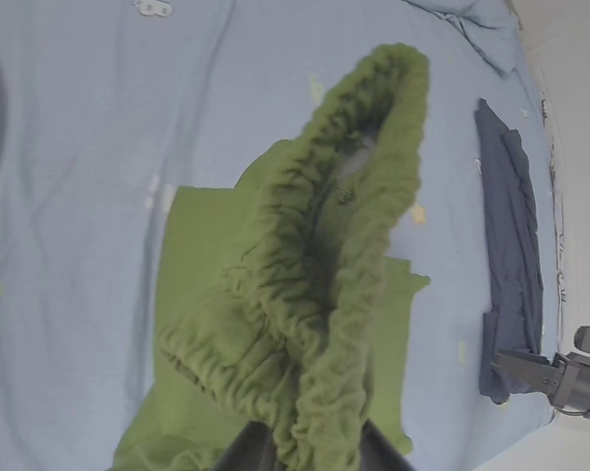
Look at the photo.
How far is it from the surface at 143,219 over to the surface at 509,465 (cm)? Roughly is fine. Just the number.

82

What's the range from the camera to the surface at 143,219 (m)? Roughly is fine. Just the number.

0.26

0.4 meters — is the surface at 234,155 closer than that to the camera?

Yep.

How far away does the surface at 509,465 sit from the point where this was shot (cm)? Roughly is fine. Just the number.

43

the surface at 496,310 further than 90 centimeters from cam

Nope.

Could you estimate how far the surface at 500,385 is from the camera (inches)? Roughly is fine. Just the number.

15

